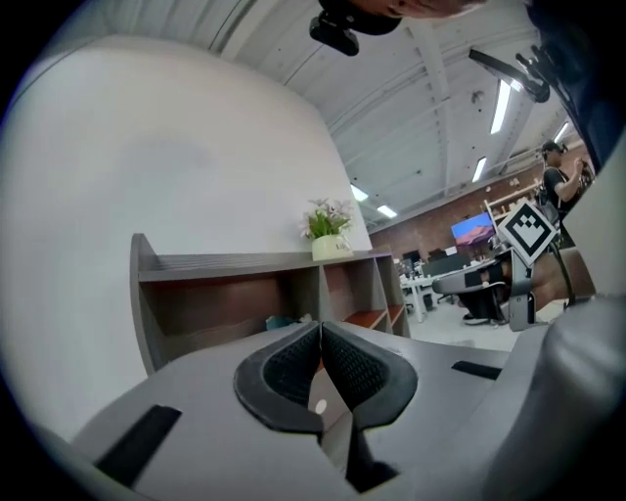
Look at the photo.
In this photo, of the pack seen at (279,320) and the spot at pixel (423,254), the one closer to the camera is the pack seen at (279,320).
By my estimate, the spot at pixel (235,278) is 23.0 cm from the camera.
The spot at pixel (313,130) and the pack seen at (279,320) are 117.8 cm apart.
In this image, the depth of the spot at pixel (372,143) is roughly 185.6 cm.
In camera coordinates, the spot at pixel (313,130) has a depth of 89.2 cm.
The spot at pixel (235,278) lies at a distance from the spot at pixel (203,231) of about 15.6 cm.
Relative to the camera, the spot at pixel (203,231) sits at a depth of 28.5 cm.
The spot at pixel (427,180) has a depth from the camera of 297.1 cm.
